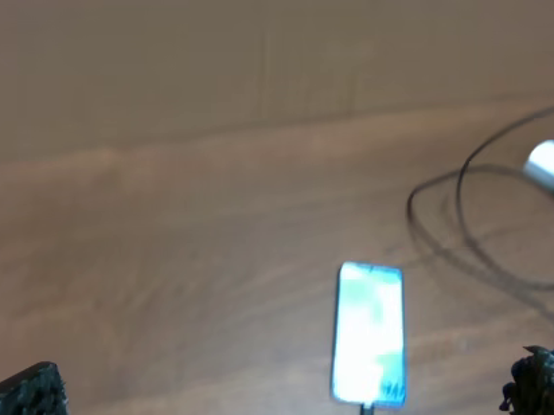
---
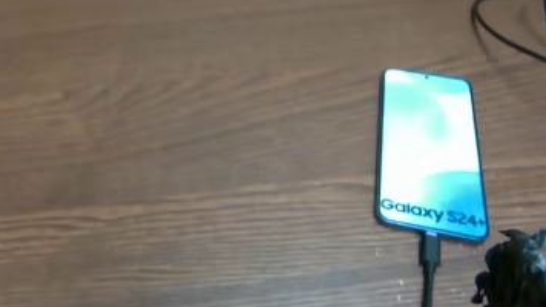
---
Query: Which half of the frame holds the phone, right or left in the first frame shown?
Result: Right
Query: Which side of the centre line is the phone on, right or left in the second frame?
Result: Right
